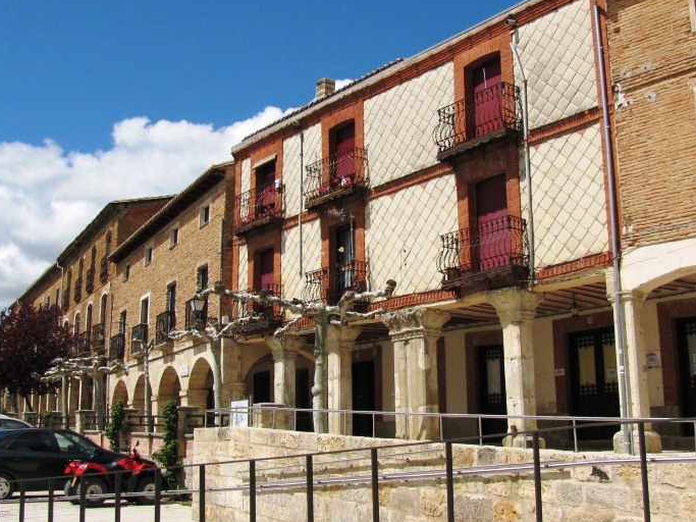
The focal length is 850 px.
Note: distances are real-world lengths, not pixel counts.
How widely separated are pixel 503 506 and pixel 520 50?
38.8 feet

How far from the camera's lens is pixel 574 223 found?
637 inches

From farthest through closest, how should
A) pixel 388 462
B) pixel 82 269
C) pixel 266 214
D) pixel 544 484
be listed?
pixel 82 269 → pixel 266 214 → pixel 388 462 → pixel 544 484

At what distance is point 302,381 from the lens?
2769 cm

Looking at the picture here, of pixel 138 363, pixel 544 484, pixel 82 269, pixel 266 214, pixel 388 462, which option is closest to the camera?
pixel 544 484

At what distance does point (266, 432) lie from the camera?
15643 millimetres

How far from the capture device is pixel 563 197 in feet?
54.1

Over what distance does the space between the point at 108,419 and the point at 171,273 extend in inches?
225

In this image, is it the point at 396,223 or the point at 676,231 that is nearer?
the point at 676,231

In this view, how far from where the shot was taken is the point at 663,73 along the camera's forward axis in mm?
14928

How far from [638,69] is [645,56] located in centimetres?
26

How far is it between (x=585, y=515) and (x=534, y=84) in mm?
11606

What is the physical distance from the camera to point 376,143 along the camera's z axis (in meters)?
21.5

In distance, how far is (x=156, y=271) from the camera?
3415cm

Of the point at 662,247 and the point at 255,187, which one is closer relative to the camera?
the point at 662,247

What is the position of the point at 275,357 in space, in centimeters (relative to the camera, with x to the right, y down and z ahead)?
(-208, 277, 2461)

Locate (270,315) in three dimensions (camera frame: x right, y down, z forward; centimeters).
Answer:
(-222, 156, 2453)

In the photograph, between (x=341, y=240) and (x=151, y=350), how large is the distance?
45.5ft

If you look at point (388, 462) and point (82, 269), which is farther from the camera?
point (82, 269)

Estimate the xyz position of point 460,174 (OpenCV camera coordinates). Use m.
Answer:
(2.48, -1.91, 18.74)

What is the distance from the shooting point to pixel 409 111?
20.6 metres

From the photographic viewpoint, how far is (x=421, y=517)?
965 cm

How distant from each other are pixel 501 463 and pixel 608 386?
10.1m
